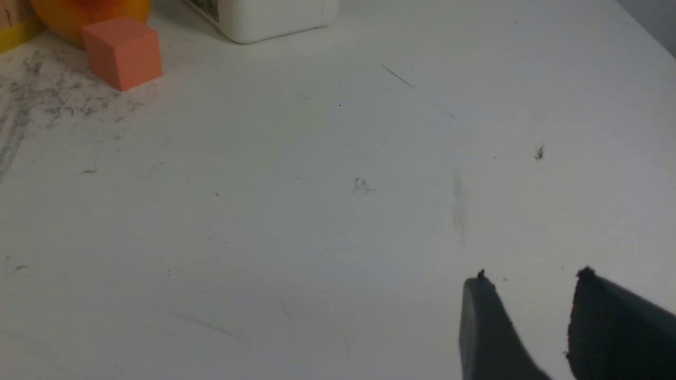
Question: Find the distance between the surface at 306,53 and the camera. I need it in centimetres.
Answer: 44.7

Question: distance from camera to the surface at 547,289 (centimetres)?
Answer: 28.1

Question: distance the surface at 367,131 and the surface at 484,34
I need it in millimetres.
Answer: 241

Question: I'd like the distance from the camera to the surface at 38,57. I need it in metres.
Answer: 0.395

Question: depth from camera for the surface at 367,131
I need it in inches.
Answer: 14.5

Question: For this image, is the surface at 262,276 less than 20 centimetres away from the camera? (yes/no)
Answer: no

